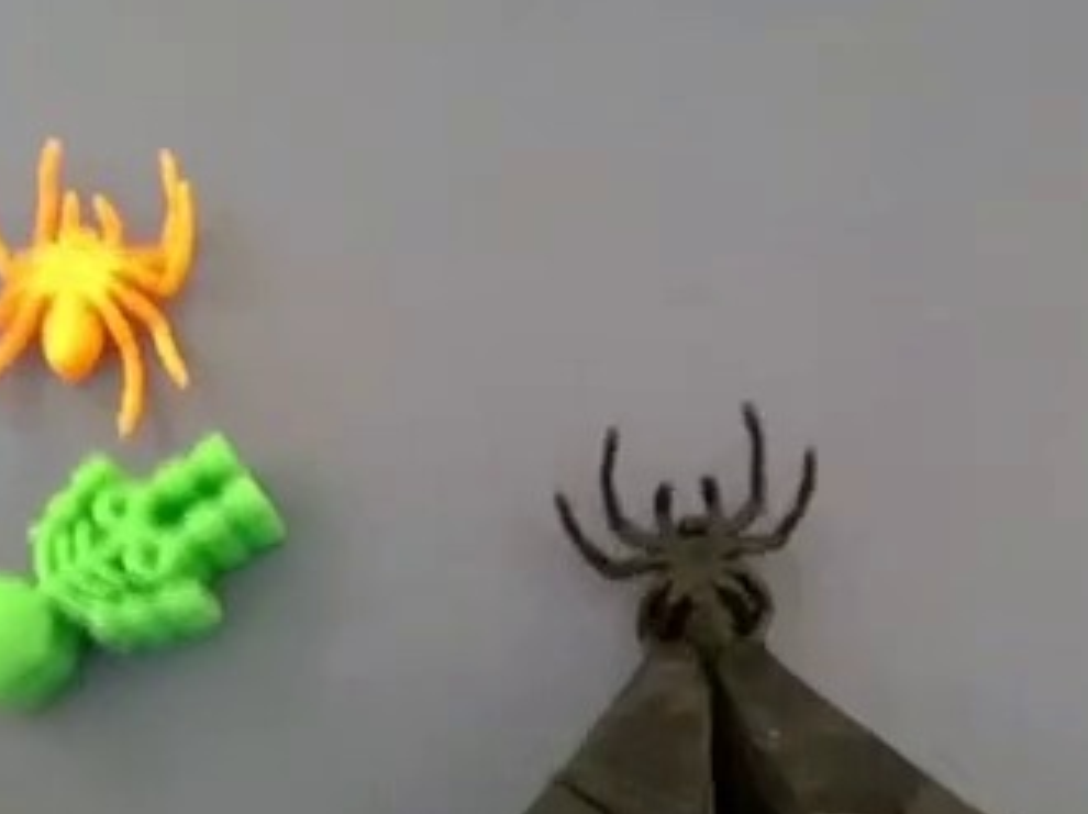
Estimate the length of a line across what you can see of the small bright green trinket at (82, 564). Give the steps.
Physical size ≈ 1.7 cm
Edges: (41, 520), (158, 645)
Size in the image = √((158 − 41)² + (645 − 520)²) = 171 px
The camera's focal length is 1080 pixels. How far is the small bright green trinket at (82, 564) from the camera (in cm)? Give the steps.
Distance from the camera = focal length × physical size ÷ size in the image = 1080 × 1.7 ÷ 171 = 10.7 cm
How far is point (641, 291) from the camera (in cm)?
12.8
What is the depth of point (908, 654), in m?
0.12
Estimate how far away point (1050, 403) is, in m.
0.13
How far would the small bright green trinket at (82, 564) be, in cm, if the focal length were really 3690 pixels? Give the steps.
Distance from the camera = focal length × physical size ÷ size in the image = 3690 × 1.7 ÷ 171 = 36.7 cm
